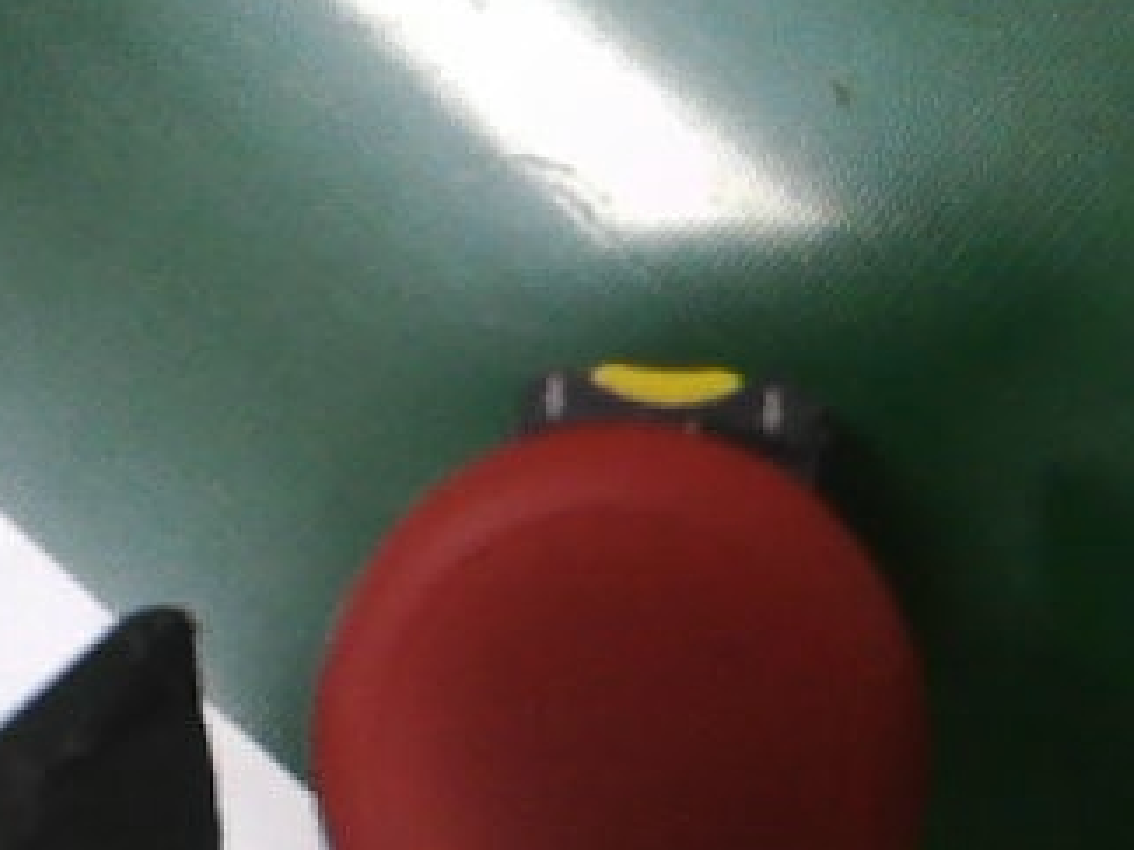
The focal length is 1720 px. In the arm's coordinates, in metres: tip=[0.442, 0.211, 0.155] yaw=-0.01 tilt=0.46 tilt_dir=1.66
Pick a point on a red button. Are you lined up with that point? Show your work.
Red button: at (624, 746)
Spot straight below the gripper: (724, 719)
Offset right in the picture ≈ -0.007 m
Offset up in the picture ≈ -0.001 m
Picture right, in the arm's axes = (cos(yaw), sin(yaw)) = (cos(-0.01), sin(-0.01)) = (1.000, -0.010)
Picture up, in the arm's axes = (-sin(yaw), cos(yaw)) = (0.010, 1.000)
Move = offset right × picture right + offset up × picture up = -0.007 × (1.000, -0.010) + (-0.001) × (0.010, 1.000) = (-0.007, -0.001) m
New position = tip + move = (0.442, 0.211) + (-0.007, -0.001) = (0.435, 0.210) m
Distance to move = √((-0.007)² + (-0.001)²) = 0.007 m
Lined up (within 0.02 m)? 0.007 < 0.02, so yes
